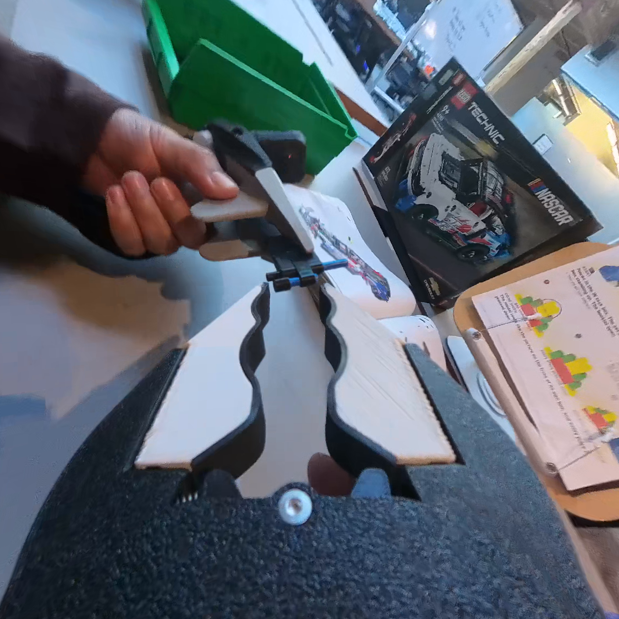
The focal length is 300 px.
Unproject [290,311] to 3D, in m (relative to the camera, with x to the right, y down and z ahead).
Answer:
(-0.024, 0.002, 0.348)

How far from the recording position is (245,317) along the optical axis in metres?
0.108

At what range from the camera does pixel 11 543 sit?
0.456 feet

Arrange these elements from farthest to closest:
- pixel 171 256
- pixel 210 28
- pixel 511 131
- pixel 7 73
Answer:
pixel 511 131
pixel 210 28
pixel 171 256
pixel 7 73

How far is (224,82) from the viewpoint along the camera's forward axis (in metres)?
0.364

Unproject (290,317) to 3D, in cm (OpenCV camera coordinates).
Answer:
(-2.3, 0.9, 34.4)

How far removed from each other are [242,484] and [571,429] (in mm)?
445

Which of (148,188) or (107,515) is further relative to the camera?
(148,188)

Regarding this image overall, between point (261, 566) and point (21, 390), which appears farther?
point (21, 390)

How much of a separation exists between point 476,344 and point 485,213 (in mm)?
258

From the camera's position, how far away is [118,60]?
1.263ft

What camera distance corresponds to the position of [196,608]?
0.127ft

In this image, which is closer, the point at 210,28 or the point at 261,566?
the point at 261,566

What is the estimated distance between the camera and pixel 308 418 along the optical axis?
0.289 metres

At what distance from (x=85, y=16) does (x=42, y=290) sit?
426 mm

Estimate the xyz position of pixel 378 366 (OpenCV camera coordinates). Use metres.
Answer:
(0.020, 0.017, 0.088)

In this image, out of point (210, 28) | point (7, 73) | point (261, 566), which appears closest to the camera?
point (261, 566)

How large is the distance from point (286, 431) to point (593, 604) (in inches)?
9.47

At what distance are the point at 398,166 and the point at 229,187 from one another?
65.0 centimetres

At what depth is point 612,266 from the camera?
1.449 ft

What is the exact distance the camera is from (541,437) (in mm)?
413

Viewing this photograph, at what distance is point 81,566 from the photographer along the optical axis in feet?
0.145

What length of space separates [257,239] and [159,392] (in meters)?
0.146
